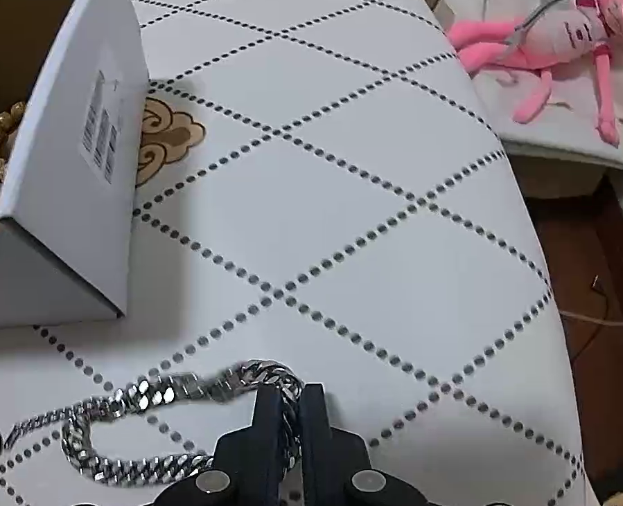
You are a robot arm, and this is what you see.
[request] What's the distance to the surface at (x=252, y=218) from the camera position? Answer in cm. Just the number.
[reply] 14.9
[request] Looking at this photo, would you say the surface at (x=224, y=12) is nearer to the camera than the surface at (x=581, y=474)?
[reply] No
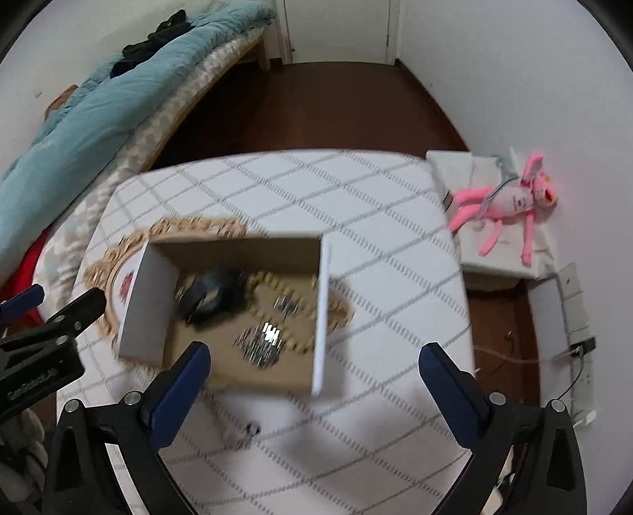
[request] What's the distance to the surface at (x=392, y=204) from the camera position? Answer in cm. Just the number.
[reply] 29.9
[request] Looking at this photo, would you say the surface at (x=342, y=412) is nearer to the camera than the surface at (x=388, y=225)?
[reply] Yes
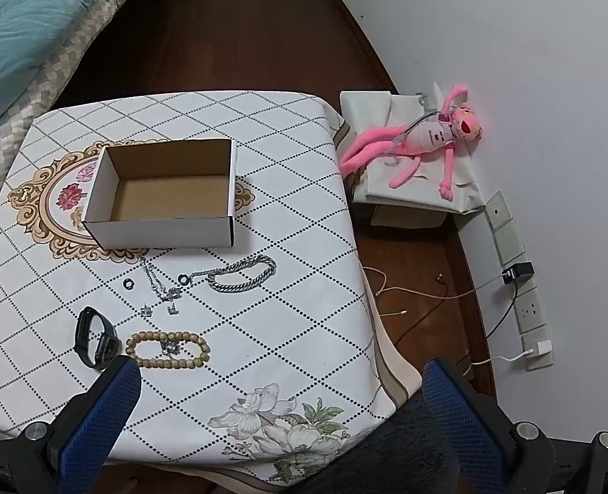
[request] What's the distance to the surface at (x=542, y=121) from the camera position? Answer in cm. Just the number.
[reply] 55.6
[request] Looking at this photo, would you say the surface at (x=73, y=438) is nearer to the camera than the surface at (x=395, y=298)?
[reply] Yes
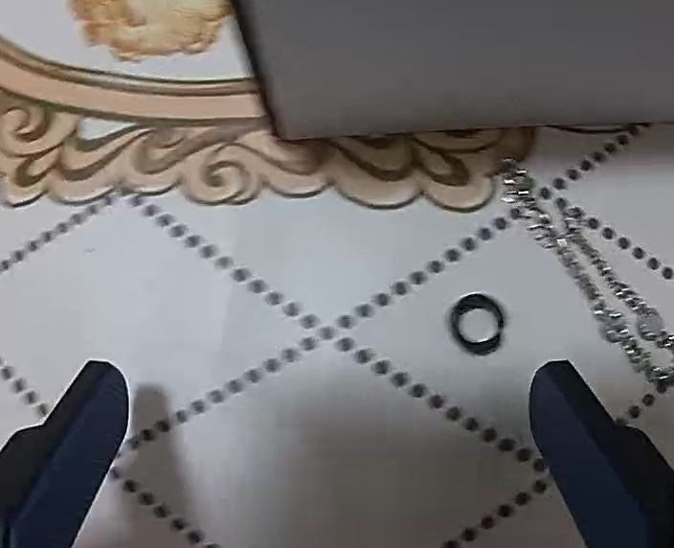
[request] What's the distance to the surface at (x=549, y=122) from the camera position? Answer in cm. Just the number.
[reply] 13.8
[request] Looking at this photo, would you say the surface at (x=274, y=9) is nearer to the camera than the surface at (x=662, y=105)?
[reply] Yes
